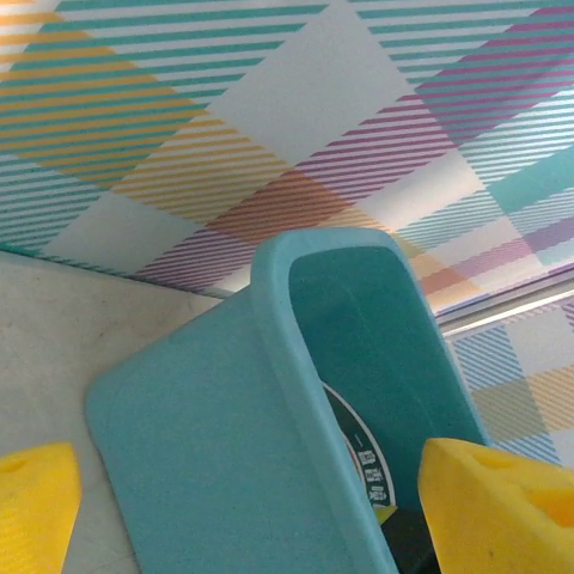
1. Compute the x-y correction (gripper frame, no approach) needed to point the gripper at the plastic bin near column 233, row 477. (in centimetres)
You'd move 0.6 cm to the left and 11.5 cm down.
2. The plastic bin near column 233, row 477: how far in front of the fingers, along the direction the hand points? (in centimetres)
Something like 10.1 cm.
